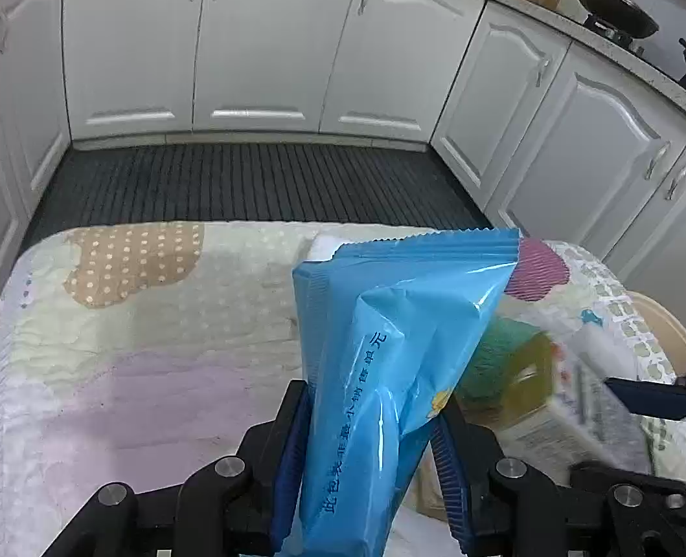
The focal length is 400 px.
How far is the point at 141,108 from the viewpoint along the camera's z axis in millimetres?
1131

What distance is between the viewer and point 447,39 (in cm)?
120.3

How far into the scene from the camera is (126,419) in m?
0.18

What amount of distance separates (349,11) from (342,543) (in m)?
1.35

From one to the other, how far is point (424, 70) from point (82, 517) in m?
1.52

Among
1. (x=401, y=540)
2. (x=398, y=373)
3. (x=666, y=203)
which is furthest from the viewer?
(x=666, y=203)

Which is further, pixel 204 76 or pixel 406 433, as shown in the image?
pixel 204 76

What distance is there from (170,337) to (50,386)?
0.08 metres

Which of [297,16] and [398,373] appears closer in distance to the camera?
[398,373]

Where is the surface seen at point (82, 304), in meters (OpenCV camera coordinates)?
(-0.171, 0.014, 0.221)

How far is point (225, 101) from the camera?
121.3 cm

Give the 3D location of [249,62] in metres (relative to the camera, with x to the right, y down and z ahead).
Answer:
(-0.310, -0.697, 1.129)

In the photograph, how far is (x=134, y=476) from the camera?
165 millimetres

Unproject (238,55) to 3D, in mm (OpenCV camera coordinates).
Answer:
(-340, -709, 1100)

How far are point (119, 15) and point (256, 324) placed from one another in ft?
3.94

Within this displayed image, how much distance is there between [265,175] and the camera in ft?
4.07

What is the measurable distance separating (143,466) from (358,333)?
155mm

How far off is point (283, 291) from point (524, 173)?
3.421 feet

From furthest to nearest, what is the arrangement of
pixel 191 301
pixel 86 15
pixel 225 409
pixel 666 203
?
pixel 86 15 > pixel 666 203 > pixel 191 301 > pixel 225 409

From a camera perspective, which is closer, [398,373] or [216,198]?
[398,373]

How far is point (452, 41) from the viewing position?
1.21 m

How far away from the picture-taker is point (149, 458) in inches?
6.82

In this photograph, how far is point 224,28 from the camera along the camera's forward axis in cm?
101.2
